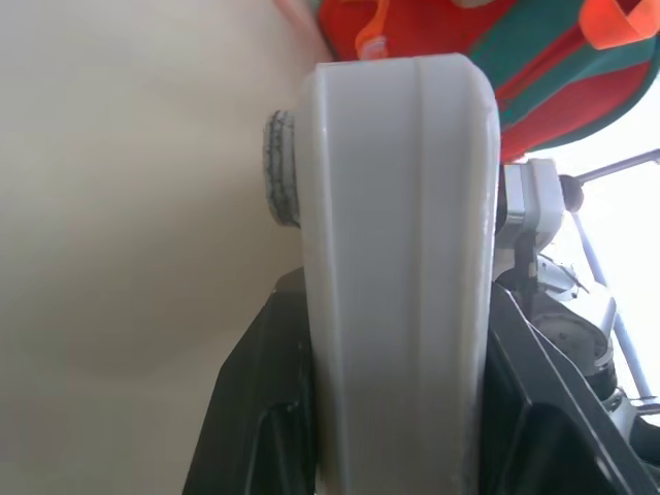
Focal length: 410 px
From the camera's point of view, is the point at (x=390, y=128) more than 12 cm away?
No
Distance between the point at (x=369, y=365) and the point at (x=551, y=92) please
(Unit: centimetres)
Close to 32.2 cm.
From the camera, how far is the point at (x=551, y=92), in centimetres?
It's about 30.2 cm away.
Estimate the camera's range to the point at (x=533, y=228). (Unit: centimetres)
The depth is 21.3 cm.
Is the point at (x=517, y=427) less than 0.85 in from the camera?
No
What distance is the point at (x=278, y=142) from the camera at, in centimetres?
Somewhere near 6.3 cm.
